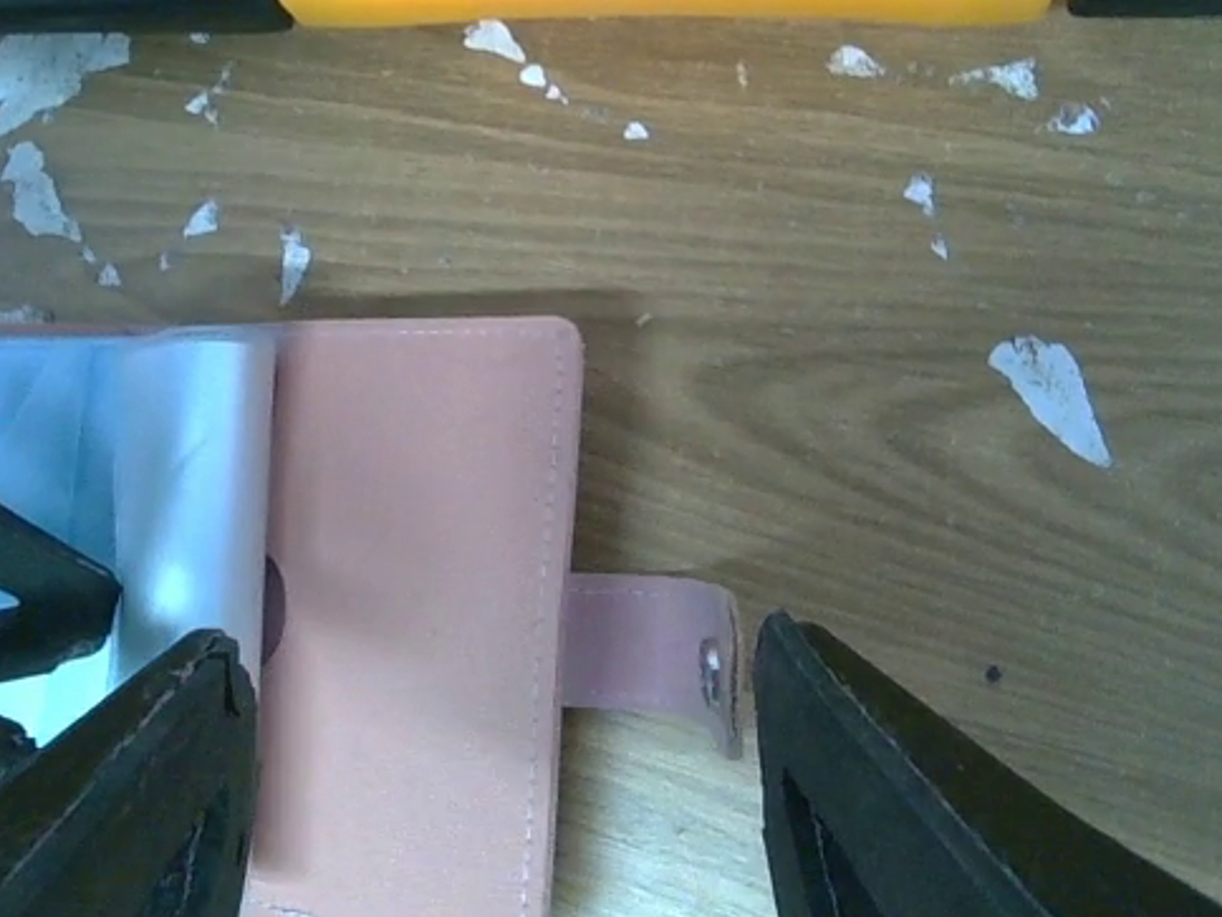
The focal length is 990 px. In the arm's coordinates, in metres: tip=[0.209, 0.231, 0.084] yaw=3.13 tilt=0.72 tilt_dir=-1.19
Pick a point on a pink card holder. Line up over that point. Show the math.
Pink card holder: pixel (438, 640)
Spot straight below the gripper: (649, 627)
Error right in the picture: about -0.033 m
Error up in the picture: about -0.002 m
Picture right, in the arm's axes = (cos(yaw), sin(yaw)) = (cos(3.13), sin(3.13)) = (-1.000, 0.012)
Picture up, in the arm's axes = (-sin(yaw), cos(yaw)) = (-0.012, -1.000)
Move = error right * picture right + error up * picture up = -0.033 * (-1.000, 0.012) + (-0.002) * (-0.012, -1.000) = (0.033, 0.002) m
Goal = tip + move = (0.209, 0.231) + (0.033, 0.002) = (0.242, 0.233) m
Distance to move = sqrt(0.033^2 + 0.002^2) = 0.033 m
Lined up to begin with (within 0.02 m)? 0.033 >= 0.02, so no
